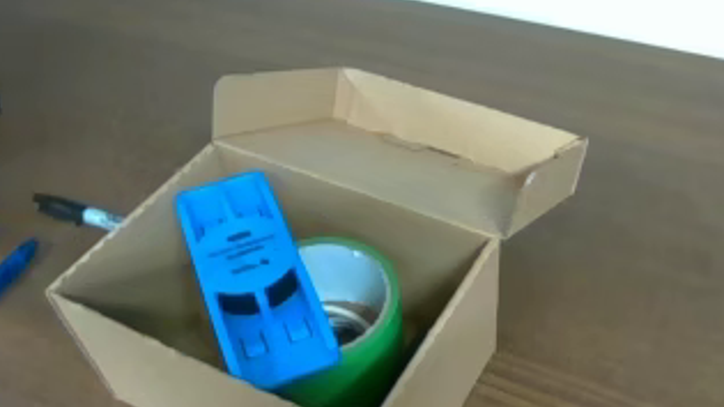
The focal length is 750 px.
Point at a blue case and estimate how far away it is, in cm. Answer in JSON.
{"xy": [270, 318], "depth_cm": 37.5}
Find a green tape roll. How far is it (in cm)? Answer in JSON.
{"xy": [355, 281], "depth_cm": 43.1}
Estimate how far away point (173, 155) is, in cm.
60.2
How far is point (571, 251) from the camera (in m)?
0.53
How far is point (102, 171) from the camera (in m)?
0.59
